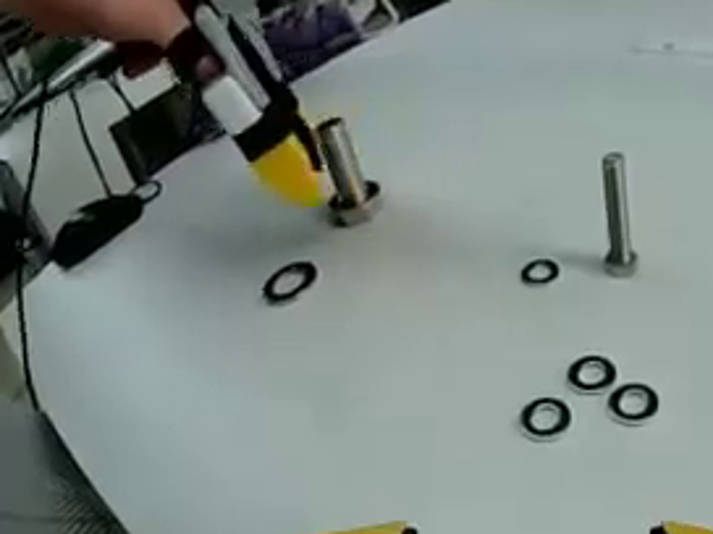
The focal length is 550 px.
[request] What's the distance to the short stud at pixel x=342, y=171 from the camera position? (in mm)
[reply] about 350 millimetres
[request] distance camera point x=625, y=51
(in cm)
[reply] about 48.2 centimetres
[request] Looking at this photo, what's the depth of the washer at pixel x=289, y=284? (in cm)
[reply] about 33.6 centimetres
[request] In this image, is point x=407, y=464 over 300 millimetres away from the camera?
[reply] nope
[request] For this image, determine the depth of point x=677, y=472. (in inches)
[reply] about 6.1 inches
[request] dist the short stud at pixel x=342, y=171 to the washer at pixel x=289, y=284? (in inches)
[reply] about 3.1 inches
